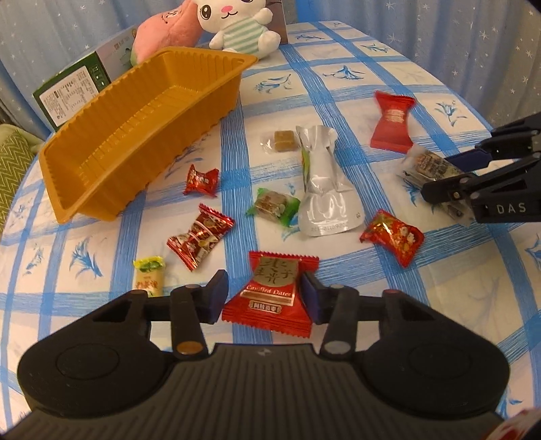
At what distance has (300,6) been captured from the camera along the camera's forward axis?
1.703ft

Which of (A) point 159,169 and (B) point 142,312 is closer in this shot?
(B) point 142,312

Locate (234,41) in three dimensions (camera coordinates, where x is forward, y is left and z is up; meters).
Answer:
(0.351, 0.049, 0.289)

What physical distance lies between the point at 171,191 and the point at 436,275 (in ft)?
0.84

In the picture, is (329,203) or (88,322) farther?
(329,203)

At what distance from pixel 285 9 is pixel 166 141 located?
0.58m

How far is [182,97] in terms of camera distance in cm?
34.4

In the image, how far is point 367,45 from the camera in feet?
1.28

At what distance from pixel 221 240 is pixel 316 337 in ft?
0.36

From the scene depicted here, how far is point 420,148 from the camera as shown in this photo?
194 mm

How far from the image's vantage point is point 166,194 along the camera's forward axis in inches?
9.76

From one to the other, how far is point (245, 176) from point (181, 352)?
199 millimetres

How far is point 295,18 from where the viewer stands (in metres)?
0.54

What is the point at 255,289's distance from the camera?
0.461ft

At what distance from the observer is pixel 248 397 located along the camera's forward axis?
0.04m

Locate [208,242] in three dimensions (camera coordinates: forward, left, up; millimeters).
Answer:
(201, 46, -23)

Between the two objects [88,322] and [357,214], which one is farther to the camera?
[357,214]

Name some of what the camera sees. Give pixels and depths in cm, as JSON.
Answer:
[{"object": "large red packet", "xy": [392, 118], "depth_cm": 22.3}, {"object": "crumpled silver pouch", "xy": [321, 189], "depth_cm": 19.7}, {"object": "plush rabbit", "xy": [236, 24], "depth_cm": 33.0}, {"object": "red candied-date packet", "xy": [270, 294], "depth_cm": 13.7}, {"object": "orange plastic tray", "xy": [101, 162], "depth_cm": 30.2}]
